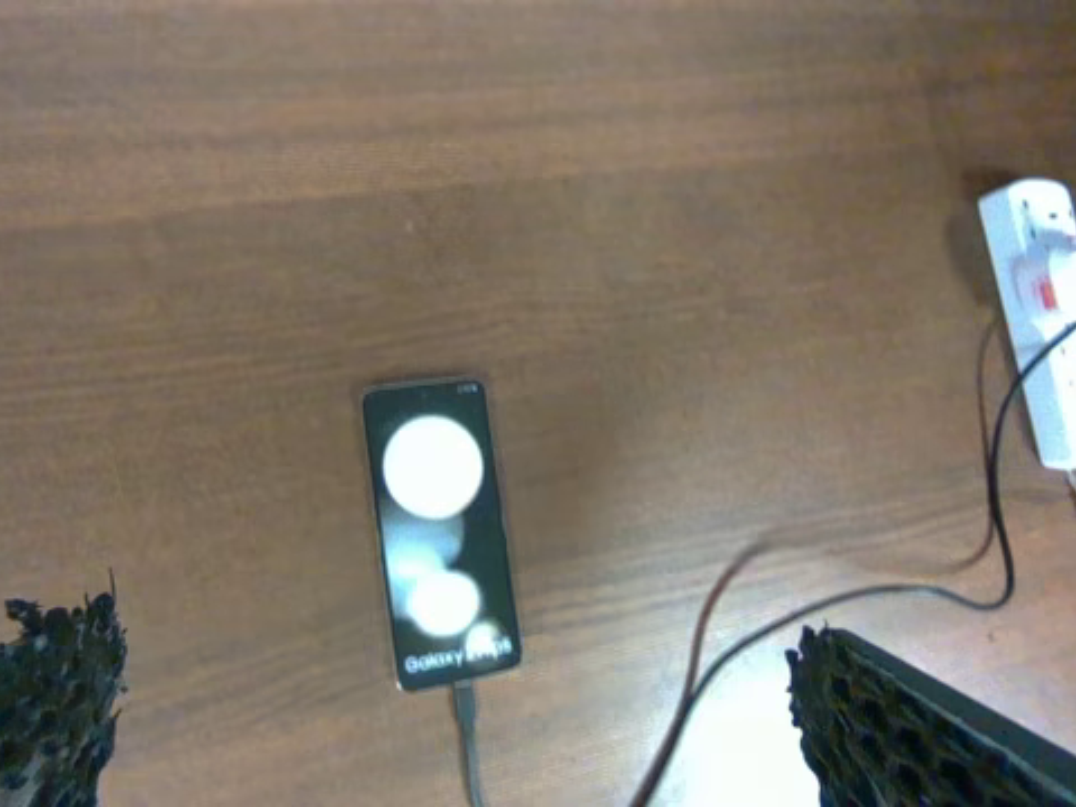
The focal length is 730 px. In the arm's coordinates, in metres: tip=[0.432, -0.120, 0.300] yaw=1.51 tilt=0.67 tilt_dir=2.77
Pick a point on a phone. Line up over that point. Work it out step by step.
Phone: pixel (429, 415)
Spot straight below the gripper: (334, 563)
Offset right in the image ≈ 0.048 m
Offset up in the image ≈ 0.081 m
Image right, in the arm's axes = (cos(yaw), sin(yaw)) = (cos(1.51), sin(1.51)) = (0.061, 0.998)
Image up, in the arm's axes = (-sin(yaw), cos(yaw)) = (-0.998, 0.061)
Move = offset right × image right + offset up × image up = 0.048 × (0.061, 0.998) + 0.081 × (-0.998, 0.061) = (-0.078, 0.053) m
Target = tip + move = (0.432, -0.120) + (-0.078, 0.053) = (0.354, -0.067) m
Length of the move = √((-0.078)² + 0.053²) = 0.094 m
Already lined up (within 0.02 m)? 0.094 ≥ 0.02, so no
